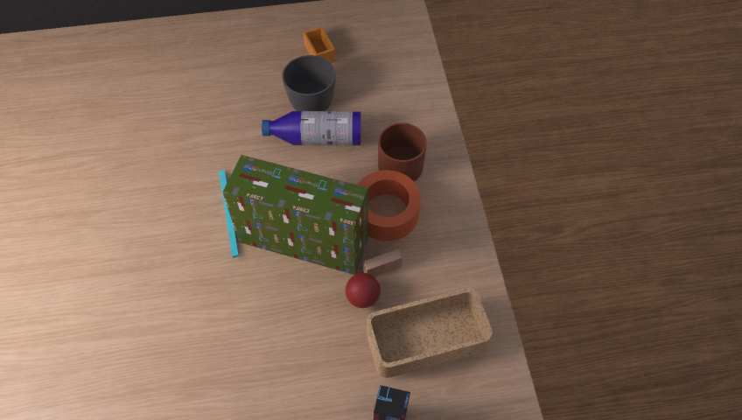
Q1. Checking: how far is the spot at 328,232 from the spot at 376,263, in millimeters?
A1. 117

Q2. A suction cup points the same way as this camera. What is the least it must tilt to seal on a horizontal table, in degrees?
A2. 31

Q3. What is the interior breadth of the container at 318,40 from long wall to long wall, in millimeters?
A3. 33

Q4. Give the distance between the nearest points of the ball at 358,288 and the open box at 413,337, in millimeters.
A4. 21

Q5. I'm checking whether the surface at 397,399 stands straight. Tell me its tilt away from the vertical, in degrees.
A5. 90

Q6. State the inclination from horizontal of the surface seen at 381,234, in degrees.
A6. 90

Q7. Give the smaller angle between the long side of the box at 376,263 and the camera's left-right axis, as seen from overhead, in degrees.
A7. 22

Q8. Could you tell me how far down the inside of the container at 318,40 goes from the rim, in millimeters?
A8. 31

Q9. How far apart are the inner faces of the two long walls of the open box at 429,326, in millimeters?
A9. 78

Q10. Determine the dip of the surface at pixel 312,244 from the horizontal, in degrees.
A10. 90

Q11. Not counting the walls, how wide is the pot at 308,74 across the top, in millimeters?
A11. 94

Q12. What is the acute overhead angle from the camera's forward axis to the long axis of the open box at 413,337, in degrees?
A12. 74

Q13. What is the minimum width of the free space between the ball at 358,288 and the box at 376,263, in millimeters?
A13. 5

